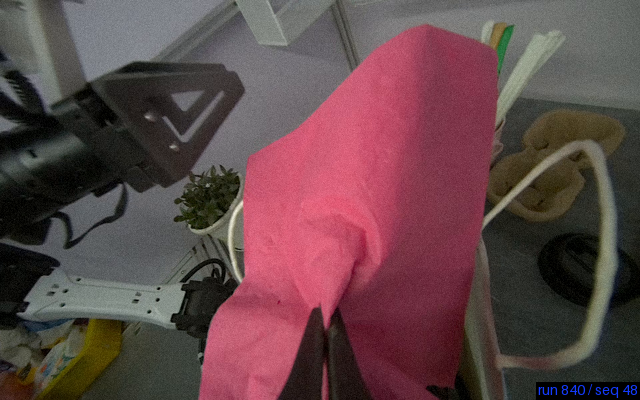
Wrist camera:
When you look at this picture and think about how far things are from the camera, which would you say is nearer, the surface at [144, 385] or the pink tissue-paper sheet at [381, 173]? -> The pink tissue-paper sheet at [381, 173].
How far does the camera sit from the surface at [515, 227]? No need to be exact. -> 0.37m.
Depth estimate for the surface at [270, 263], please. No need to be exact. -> 0.13m.
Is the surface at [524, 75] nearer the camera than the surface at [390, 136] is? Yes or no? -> No.
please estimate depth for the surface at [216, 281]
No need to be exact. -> 0.43m.
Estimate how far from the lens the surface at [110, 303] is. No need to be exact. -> 0.35m.
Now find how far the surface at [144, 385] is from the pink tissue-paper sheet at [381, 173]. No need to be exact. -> 0.74m.
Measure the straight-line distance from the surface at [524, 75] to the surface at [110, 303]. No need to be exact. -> 0.69m.
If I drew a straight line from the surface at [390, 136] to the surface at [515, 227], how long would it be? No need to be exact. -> 0.42m.
